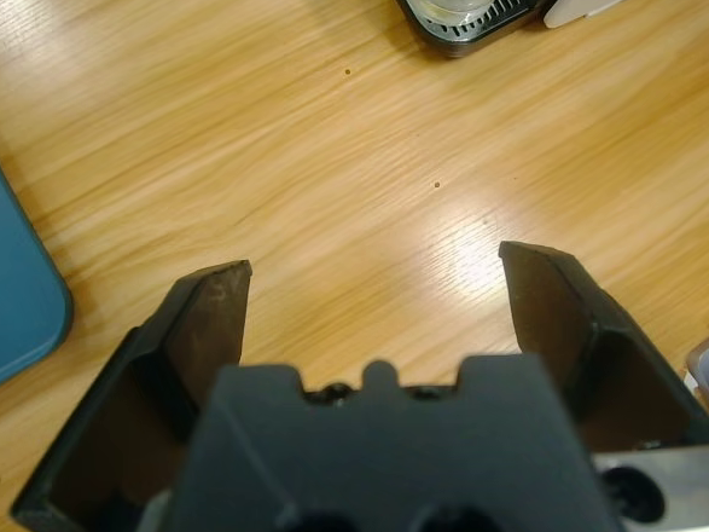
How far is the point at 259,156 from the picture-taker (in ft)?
0.808

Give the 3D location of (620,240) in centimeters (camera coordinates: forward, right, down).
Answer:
(26.8, 20.4, -2.0)

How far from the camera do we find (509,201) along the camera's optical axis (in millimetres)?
261

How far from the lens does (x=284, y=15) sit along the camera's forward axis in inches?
9.94

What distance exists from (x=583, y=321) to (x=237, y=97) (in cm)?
24.6

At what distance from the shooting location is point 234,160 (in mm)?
245

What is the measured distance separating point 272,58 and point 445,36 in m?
0.114

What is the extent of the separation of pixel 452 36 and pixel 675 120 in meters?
0.200

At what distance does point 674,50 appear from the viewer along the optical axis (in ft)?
0.921

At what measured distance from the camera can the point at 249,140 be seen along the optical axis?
0.809ft

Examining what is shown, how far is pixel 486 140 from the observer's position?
0.860ft

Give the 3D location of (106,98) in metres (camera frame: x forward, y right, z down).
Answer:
(0.239, -0.157, -0.106)

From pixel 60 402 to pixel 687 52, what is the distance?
52.9cm

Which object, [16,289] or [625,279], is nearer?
[16,289]

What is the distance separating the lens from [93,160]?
23.7 cm

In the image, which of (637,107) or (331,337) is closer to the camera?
(331,337)
